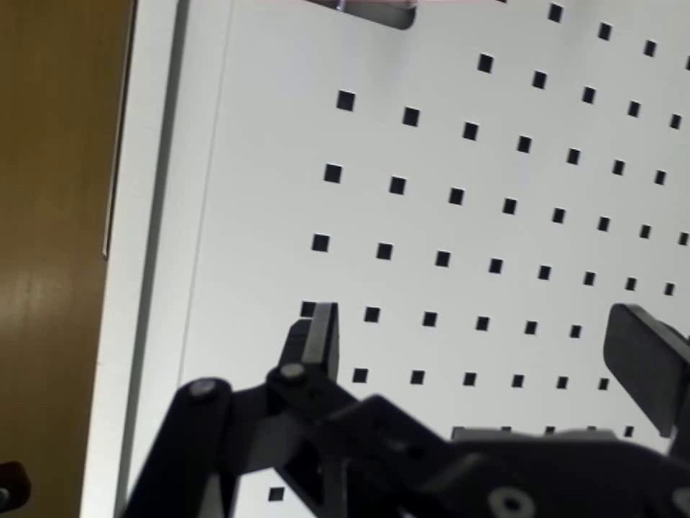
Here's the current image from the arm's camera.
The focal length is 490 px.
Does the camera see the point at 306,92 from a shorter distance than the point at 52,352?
yes
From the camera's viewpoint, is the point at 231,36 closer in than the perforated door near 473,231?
yes
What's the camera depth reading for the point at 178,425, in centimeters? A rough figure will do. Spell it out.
ten centimetres
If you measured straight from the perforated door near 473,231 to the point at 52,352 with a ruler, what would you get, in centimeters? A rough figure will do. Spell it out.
one hundred forty-two centimetres
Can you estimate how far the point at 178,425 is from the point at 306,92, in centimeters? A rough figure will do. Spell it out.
twenty centimetres
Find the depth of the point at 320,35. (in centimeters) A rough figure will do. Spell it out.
twenty-five centimetres
